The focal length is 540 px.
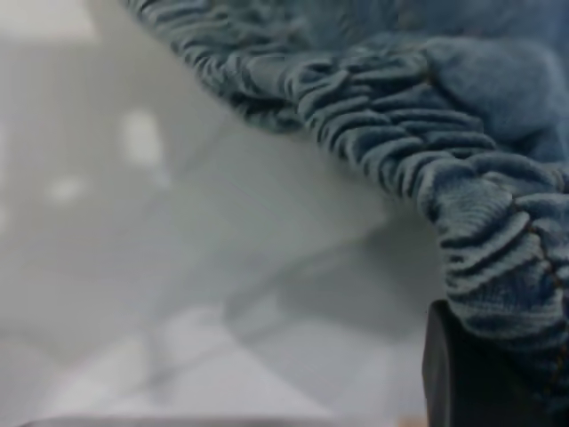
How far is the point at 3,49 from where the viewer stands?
0.210 m

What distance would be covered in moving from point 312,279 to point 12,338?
0.143 metres

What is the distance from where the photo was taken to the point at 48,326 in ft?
0.780

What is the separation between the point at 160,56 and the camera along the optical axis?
23.7 cm

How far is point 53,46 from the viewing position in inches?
8.59

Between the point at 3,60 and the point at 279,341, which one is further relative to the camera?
the point at 279,341

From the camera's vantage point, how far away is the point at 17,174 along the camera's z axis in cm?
22.1

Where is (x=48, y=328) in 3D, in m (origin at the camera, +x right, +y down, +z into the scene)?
(-0.105, 0.047, 0.238)

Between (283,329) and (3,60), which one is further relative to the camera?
(283,329)

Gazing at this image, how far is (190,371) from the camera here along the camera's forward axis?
0.270 meters

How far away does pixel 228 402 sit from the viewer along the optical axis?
28.3 cm

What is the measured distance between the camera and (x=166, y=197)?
24.9 cm

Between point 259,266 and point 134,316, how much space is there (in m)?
0.064

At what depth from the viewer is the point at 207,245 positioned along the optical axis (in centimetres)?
26.2

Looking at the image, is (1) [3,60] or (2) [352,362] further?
(2) [352,362]

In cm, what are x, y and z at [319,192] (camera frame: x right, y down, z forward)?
(1.5, -1.4, 28.3)

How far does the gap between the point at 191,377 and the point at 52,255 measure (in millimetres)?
90

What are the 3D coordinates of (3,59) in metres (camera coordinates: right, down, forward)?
(-0.110, -0.062, 0.211)

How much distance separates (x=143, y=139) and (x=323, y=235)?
10.5cm

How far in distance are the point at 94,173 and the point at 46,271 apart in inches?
1.84

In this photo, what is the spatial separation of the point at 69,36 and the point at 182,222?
0.091 metres
